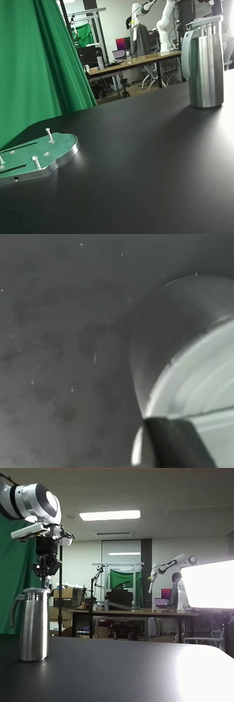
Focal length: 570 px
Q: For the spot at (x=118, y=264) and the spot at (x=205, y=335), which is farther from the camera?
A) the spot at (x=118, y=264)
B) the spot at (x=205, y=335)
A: A
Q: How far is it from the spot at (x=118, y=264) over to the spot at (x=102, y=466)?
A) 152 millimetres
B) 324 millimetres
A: A
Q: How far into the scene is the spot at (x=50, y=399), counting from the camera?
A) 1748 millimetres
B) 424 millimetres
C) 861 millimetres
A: B
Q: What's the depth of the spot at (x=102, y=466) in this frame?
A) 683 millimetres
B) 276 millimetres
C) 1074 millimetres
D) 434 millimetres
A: D
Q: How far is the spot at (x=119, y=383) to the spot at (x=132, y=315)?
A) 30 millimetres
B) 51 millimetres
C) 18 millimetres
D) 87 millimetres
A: B
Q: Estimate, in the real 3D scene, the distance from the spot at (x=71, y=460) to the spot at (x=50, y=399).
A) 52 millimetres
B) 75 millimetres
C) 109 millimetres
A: A
